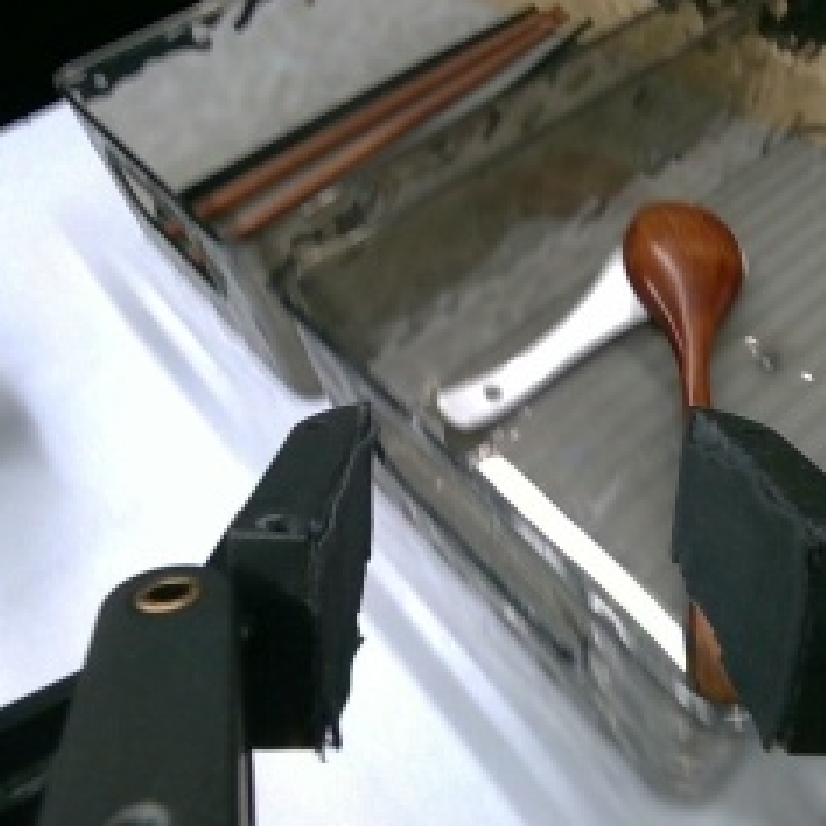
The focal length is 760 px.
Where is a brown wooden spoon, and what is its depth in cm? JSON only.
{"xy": [684, 264], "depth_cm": 26.0}
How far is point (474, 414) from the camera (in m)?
0.259
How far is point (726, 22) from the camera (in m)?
0.264
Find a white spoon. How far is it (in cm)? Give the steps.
Position in the image: (551, 358)
Endpoints: (457, 425), (627, 285)
Apparent size = √((627 - 457)² + (425 - 285)²) = 220 px
Real size ≈ 8.1 cm
Depth = focal length · real size / apparent size = 760 · 8.1 / 220 = 28.0 cm
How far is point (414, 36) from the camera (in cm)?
39.4
